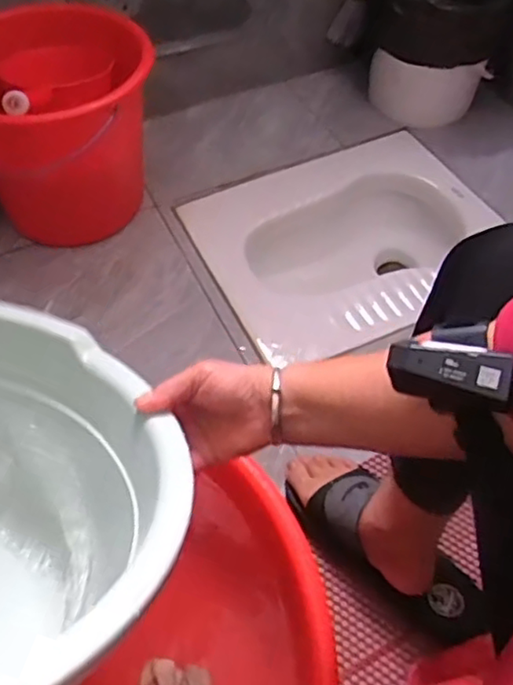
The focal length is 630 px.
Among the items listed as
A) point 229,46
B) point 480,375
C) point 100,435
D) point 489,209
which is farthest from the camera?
point 229,46

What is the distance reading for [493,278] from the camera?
540 mm

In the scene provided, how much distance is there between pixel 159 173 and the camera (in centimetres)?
115.7

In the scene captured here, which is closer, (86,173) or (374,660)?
(374,660)

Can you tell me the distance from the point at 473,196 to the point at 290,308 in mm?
414

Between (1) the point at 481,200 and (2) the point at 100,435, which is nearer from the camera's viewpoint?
(2) the point at 100,435

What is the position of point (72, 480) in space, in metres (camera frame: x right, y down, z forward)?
(-0.148, 0.108, 0.520)

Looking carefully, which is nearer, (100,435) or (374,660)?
(100,435)

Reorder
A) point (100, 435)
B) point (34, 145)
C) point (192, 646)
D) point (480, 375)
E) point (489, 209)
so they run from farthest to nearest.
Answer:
1. point (489, 209)
2. point (34, 145)
3. point (192, 646)
4. point (100, 435)
5. point (480, 375)

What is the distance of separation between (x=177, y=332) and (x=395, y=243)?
519 millimetres

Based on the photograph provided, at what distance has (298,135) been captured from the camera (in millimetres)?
1249

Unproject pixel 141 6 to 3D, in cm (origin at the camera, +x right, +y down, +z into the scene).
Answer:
(-21.2, -61.9, 109.0)

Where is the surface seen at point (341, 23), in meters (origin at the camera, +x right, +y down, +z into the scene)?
(0.168, -0.633, 1.181)

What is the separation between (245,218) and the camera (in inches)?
43.76

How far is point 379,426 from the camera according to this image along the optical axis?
0.44 m

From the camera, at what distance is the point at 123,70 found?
98.8 cm

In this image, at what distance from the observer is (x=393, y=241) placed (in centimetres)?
123.5

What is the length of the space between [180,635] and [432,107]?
3.361 feet

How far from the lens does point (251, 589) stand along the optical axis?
2.344 feet

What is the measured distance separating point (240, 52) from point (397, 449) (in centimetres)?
110.6

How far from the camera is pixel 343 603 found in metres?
0.75

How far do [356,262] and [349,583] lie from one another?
2.118 ft

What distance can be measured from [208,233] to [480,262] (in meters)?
0.62
